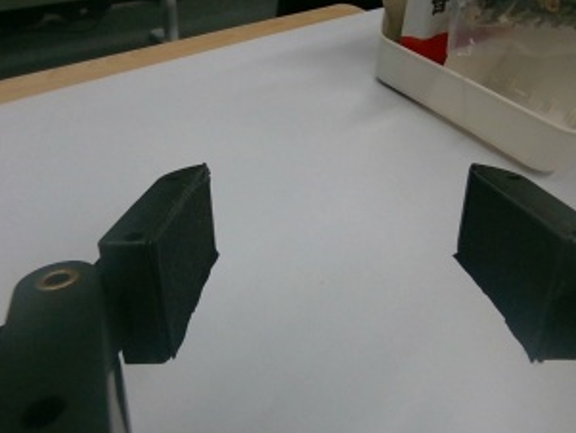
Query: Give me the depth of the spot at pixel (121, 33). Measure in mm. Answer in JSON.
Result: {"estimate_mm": 1924}
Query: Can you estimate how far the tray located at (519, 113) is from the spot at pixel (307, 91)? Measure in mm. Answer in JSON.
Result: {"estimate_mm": 198}
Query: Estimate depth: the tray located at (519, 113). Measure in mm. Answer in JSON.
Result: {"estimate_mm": 336}
